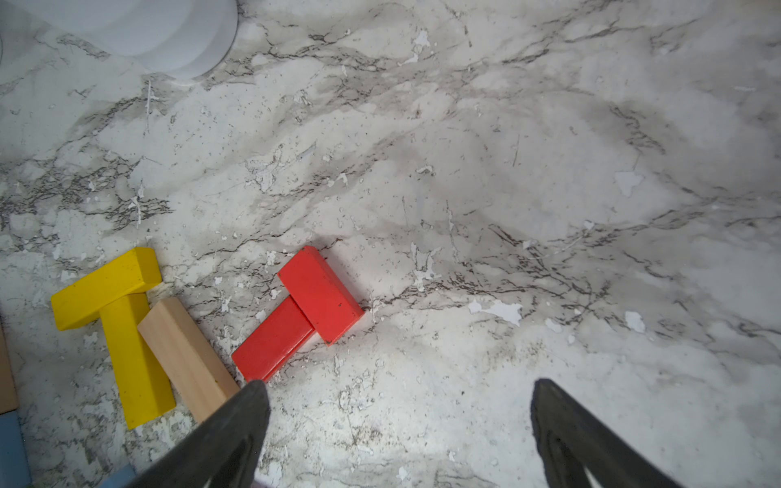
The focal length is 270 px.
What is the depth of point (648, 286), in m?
0.165
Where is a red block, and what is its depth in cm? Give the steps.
Pixel: (278, 338)
Edge pixels: (243, 374), (302, 312)
Size in the image = √((302 - 243)² + (374 - 312)²) = 86 px
Physical size ≈ 6.0 cm
Distance from the camera = focal length · physical size / size in the image = 270 · 6.0 / 86 = 18.8 cm
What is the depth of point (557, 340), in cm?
17.2
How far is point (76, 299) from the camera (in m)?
0.223
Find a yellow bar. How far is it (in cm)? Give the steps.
Pixel: (128, 275)
Edge pixels: (95, 271), (112, 302)
Size in the image = √((112 - 95)² + (302 - 271)²) = 35 px
Physical size ≈ 3.0 cm
Distance from the camera = focal length · physical size / size in the image = 270 · 3.0 / 35 = 23.1 cm
